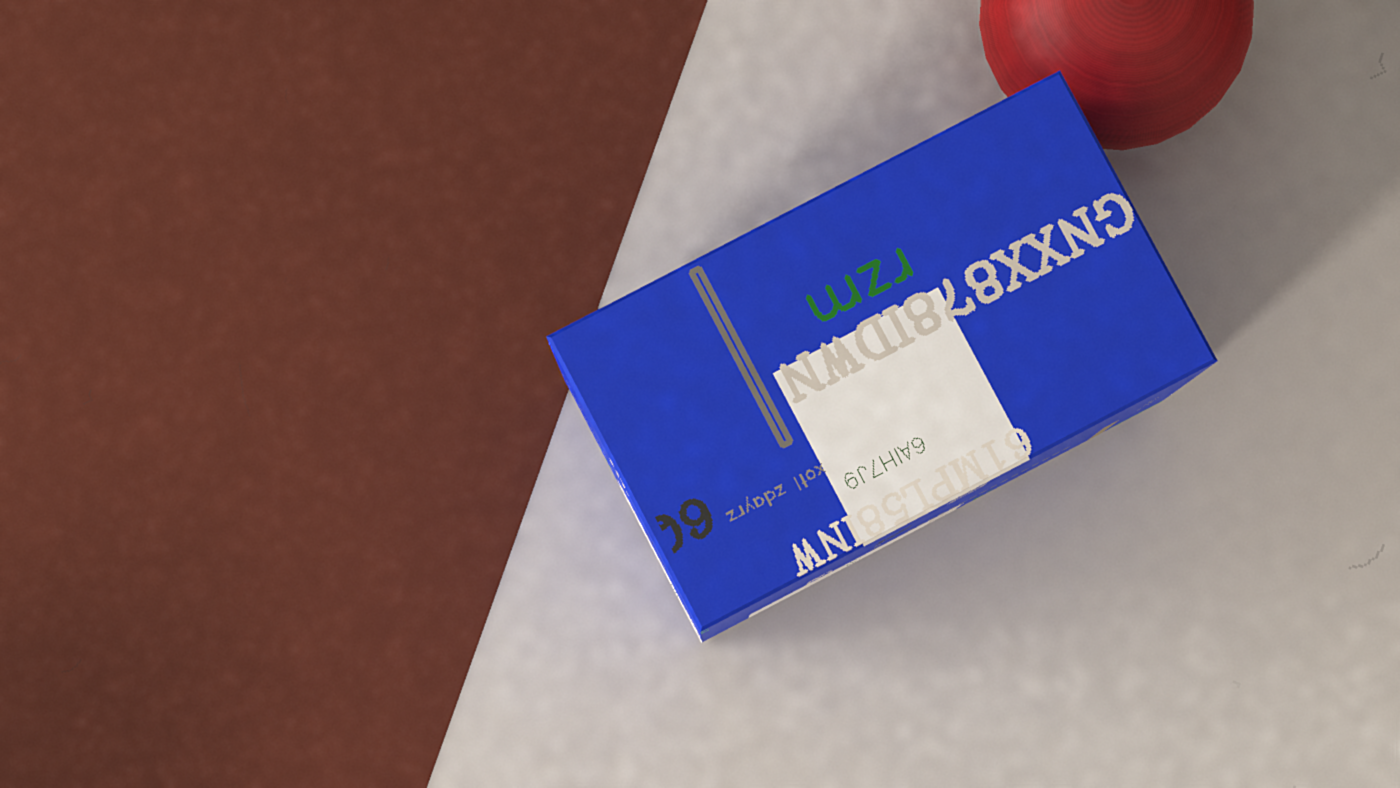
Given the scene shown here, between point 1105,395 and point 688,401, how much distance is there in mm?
87

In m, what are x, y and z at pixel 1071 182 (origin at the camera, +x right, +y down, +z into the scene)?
(0.079, -0.045, 0.676)

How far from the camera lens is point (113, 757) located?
75.0 centimetres

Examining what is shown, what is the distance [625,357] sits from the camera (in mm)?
672

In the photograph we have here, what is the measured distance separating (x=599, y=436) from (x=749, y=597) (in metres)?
0.046

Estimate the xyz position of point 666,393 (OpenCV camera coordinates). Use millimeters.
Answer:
(-7, 0, 671)

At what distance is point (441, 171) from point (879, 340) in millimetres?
142

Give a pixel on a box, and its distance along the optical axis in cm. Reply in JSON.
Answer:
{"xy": [881, 355], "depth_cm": 67.2}

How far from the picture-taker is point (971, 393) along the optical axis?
2.202ft

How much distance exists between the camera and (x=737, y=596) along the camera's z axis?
0.667 m

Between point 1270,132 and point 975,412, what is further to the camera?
point 1270,132

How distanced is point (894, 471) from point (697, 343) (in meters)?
0.049

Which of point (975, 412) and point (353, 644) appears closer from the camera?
point (975, 412)

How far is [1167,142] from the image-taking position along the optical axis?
0.764m

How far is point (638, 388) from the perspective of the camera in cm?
67.2

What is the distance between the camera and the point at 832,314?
0.673m

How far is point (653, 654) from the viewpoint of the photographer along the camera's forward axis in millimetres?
752
